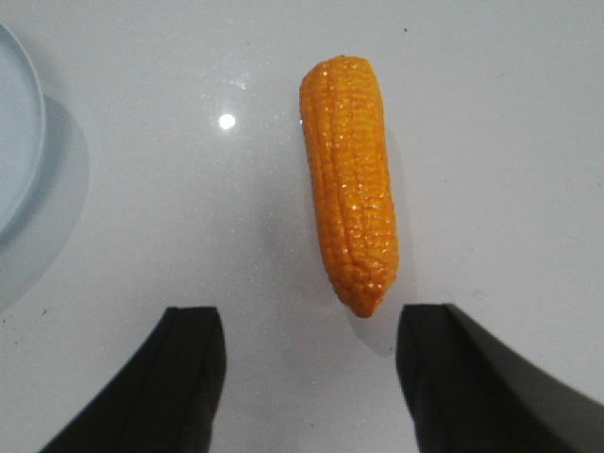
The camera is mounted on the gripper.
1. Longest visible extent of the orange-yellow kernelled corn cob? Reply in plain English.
I'd guess 13.0 cm.
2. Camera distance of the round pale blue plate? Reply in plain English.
Looks like 30.0 cm.
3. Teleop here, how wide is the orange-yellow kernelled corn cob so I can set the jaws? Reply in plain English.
I'd estimate 3.6 cm.
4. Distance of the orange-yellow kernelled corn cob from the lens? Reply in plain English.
Close to 22.7 cm.
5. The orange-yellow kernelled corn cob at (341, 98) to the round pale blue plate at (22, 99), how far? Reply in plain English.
My estimate is 21.1 cm.
